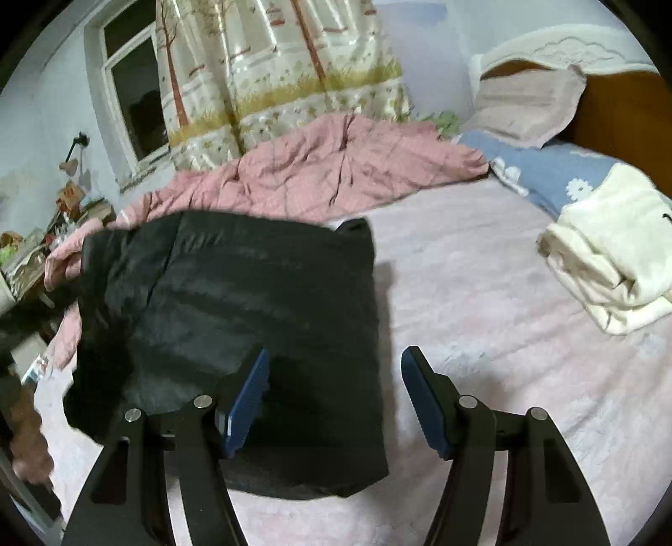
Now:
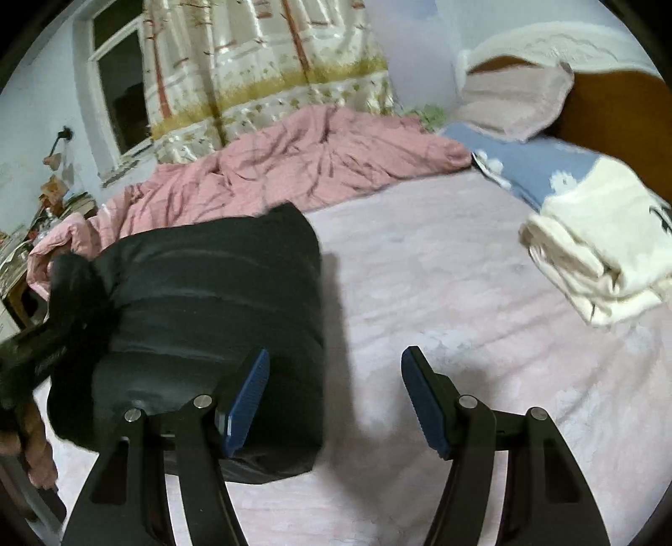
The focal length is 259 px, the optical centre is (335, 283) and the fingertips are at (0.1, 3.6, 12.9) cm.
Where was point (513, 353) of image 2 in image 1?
[532, 362]
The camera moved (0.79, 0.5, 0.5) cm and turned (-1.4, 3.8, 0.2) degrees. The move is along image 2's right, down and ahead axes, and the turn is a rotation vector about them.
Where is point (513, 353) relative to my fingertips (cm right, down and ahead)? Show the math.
Match in image 1: (532, 362)
Lens distortion: too large to triangulate
Depth by eye ≈ 19.0 cm
Right of the camera ≈ 16.4 cm
Down from the camera ≈ 6.4 cm
From the fingertips = (right, down, depth) - fingertips = (16.4, 6.4, 19.0) - (0.1, 3.6, 12.9) = (16.3, 2.8, 6.1) cm
If I closed now, would that point be between the fingertips? no
